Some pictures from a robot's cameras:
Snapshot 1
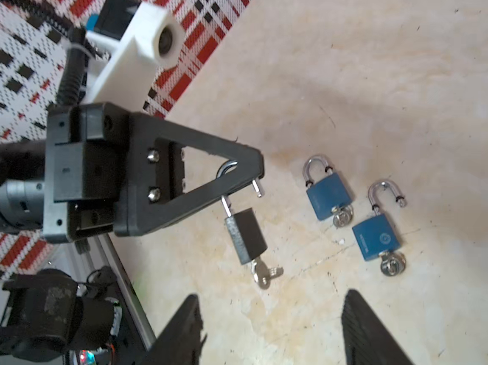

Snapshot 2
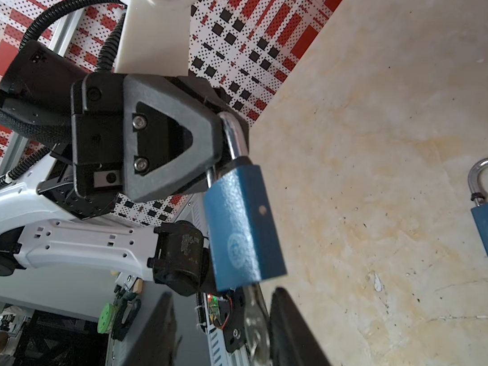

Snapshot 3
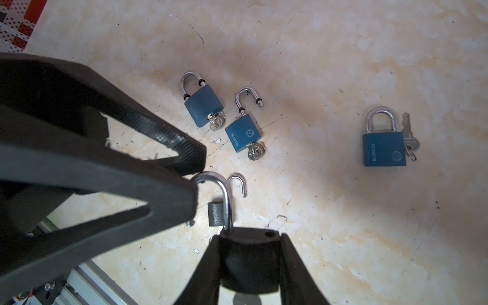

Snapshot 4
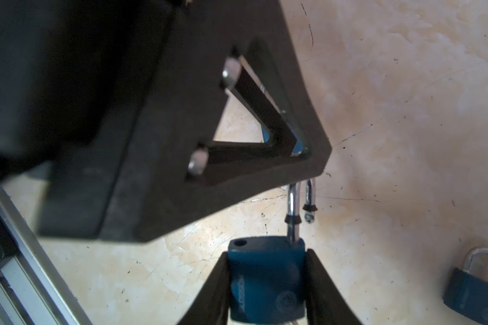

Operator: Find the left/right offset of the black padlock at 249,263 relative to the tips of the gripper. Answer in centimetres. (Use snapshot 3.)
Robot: My estimate is 0.2 centimetres right.
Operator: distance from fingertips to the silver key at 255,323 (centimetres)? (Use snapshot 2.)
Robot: 39.2 centimetres, roughly.
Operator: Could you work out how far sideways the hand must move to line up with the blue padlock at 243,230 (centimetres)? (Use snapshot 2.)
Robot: 0.9 centimetres right, approximately.
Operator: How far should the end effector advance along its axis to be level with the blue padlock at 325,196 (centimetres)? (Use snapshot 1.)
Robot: 21.7 centimetres more.
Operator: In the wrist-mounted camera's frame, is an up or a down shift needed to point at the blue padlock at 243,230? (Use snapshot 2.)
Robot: I'd say up.
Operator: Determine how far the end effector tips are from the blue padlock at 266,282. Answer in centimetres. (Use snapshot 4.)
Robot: About 1.2 centimetres from the blue padlock at 266,282.
